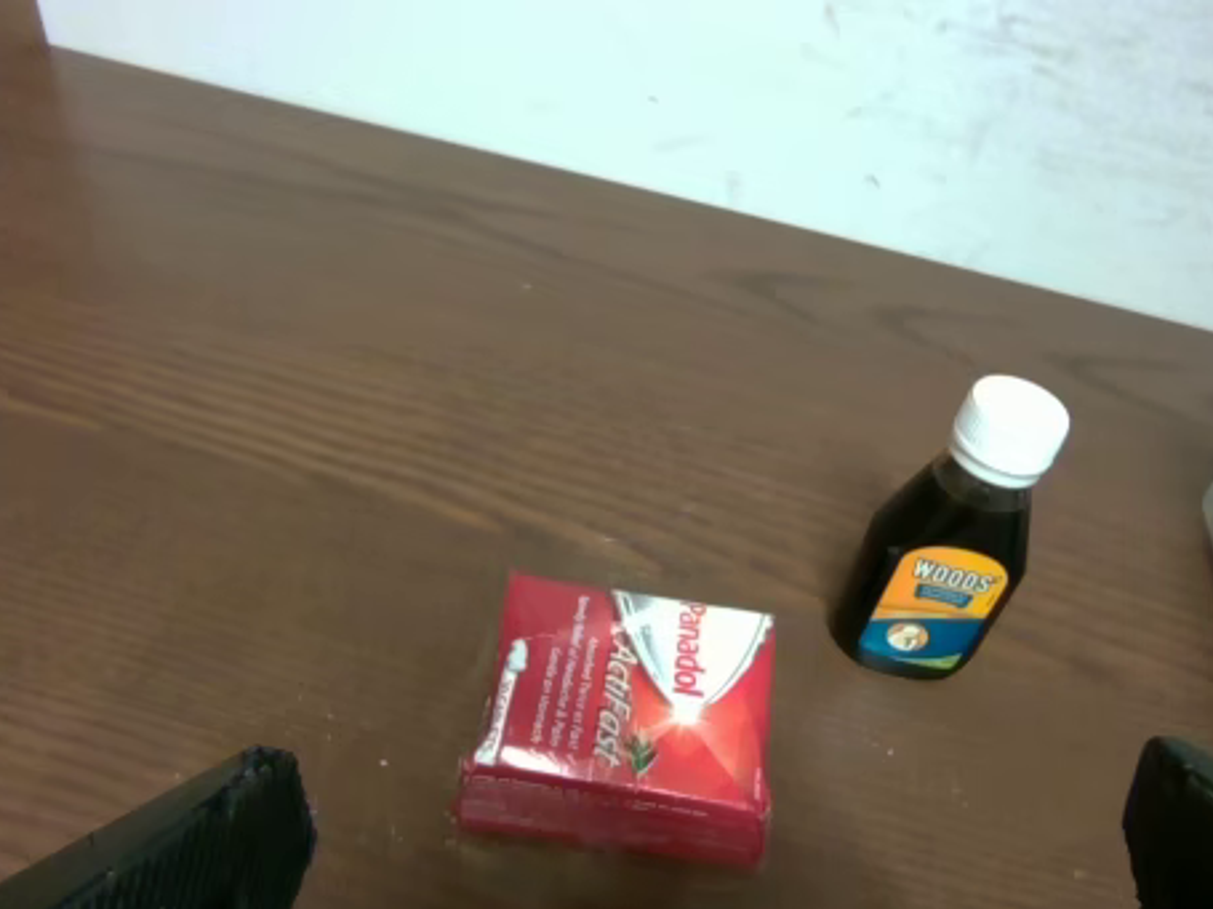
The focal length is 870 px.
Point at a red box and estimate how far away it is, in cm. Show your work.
Pixel: (625, 718)
Endpoints: (491, 702), (766, 739)
Apparent size = √((766 - 491)² + (739 - 702)²) = 277 px
True size ≈ 7.7 cm
Distance = focal length × true size / apparent size = 870 × 7.7 / 277 = 24.2 cm
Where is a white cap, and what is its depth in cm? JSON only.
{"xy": [1009, 430], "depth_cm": 24.9}
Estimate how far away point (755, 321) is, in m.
0.487
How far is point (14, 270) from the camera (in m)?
0.401
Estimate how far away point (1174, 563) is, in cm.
39.1
